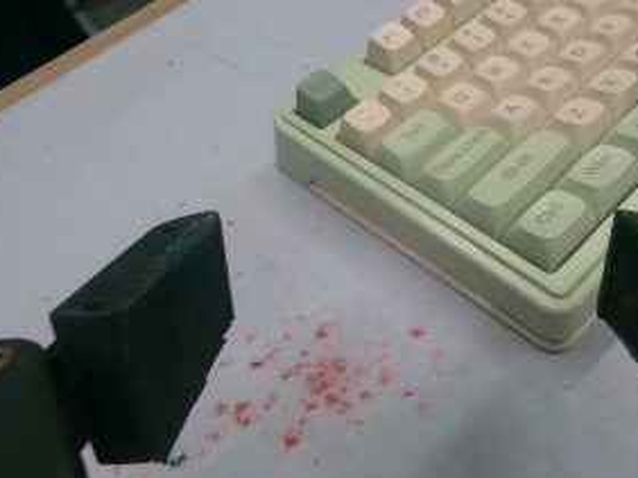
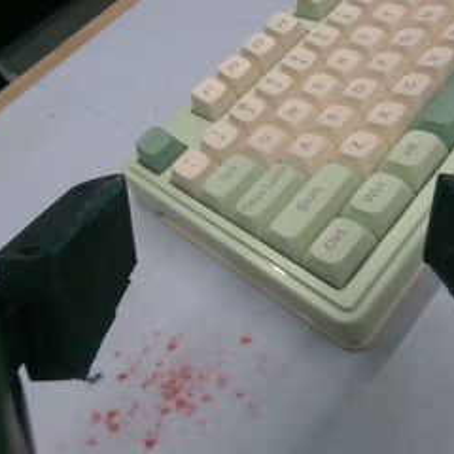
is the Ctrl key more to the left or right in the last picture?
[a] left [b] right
b

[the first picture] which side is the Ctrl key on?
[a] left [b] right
b

